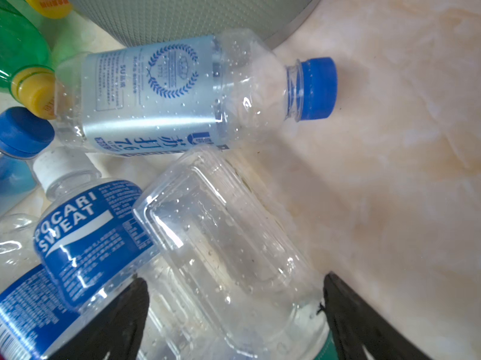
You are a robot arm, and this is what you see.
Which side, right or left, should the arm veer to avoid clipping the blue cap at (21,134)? right
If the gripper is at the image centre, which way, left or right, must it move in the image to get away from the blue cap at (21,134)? right
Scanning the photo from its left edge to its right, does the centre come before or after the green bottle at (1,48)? after
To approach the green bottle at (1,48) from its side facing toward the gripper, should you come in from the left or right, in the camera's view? right
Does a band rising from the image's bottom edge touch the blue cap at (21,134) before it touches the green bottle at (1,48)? yes
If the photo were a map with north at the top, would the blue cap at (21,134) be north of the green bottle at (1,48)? no
